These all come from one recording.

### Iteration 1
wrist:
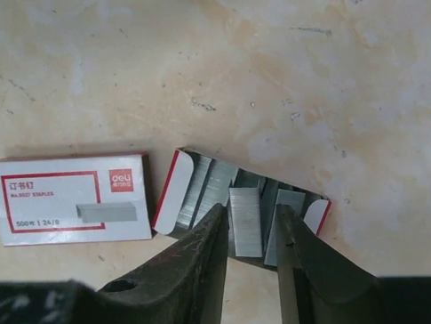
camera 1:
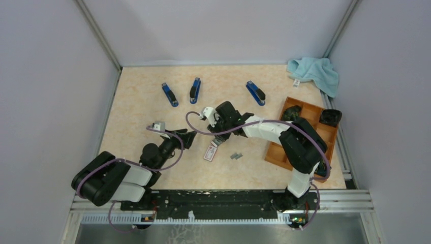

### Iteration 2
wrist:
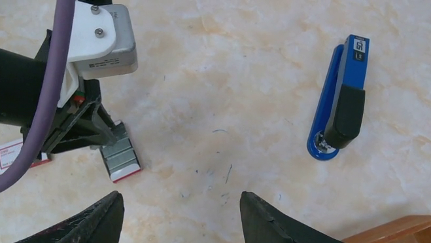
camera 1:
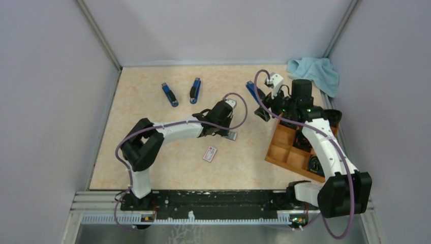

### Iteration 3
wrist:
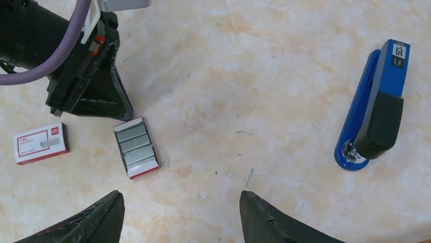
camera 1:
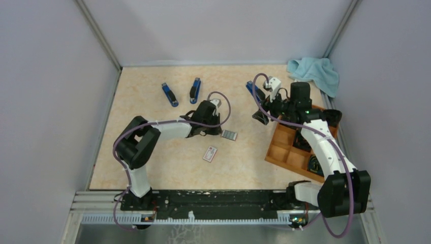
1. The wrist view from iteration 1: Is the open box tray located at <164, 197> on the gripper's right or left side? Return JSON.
{"result": "left"}
